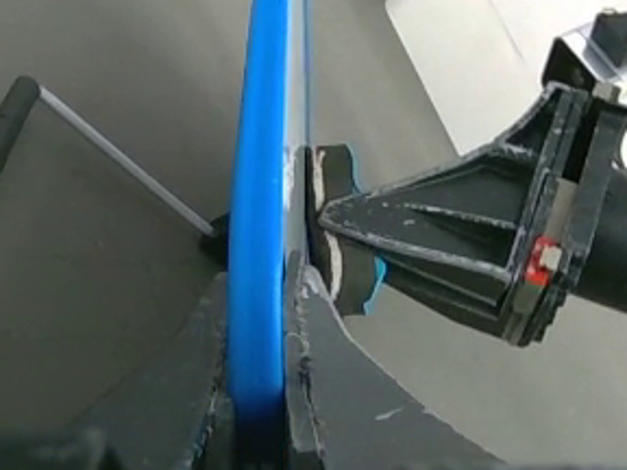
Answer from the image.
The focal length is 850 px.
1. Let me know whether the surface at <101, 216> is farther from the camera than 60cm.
No.
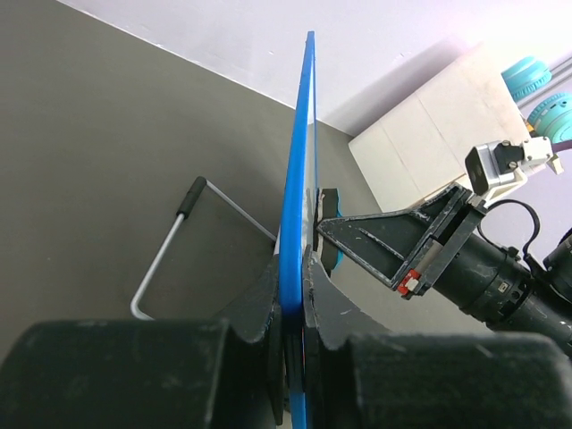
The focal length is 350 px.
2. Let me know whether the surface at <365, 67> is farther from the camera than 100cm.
No.
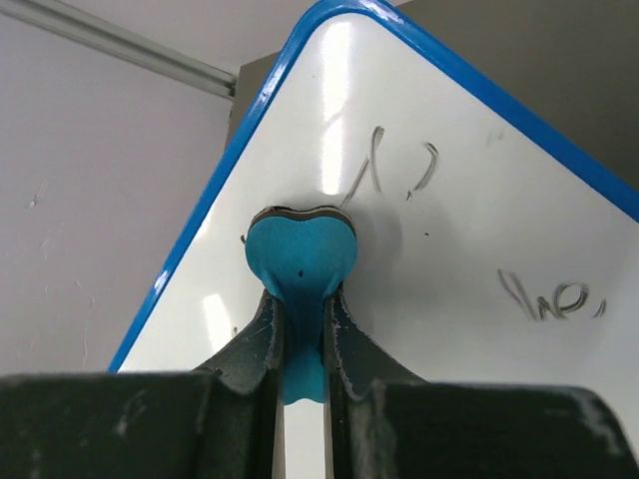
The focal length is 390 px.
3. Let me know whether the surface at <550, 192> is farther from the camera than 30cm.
No.
